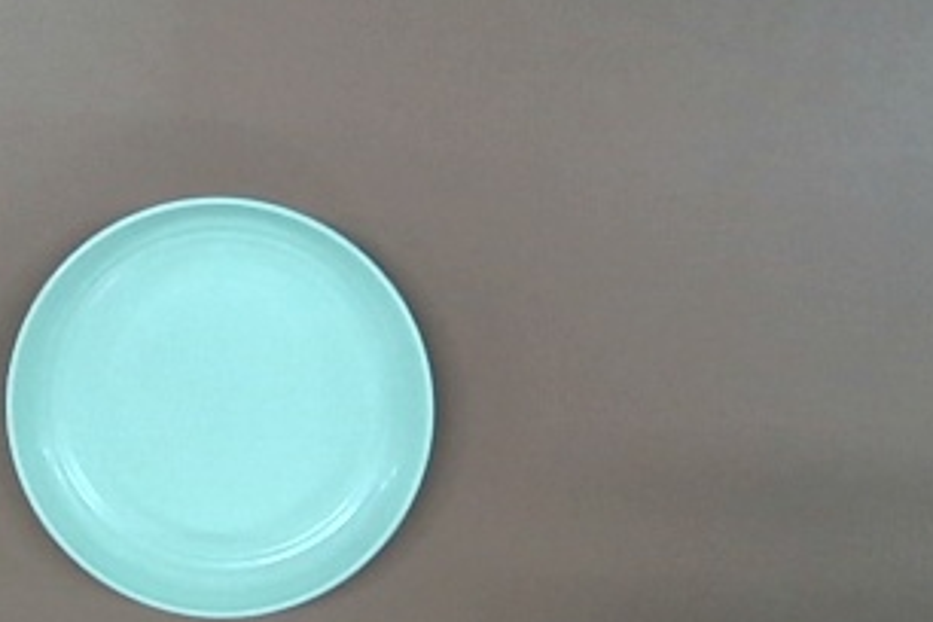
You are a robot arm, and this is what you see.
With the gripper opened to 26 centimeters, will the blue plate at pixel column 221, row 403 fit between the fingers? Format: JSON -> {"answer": true}
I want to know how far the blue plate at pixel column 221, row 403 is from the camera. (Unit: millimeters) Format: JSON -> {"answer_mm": 565}
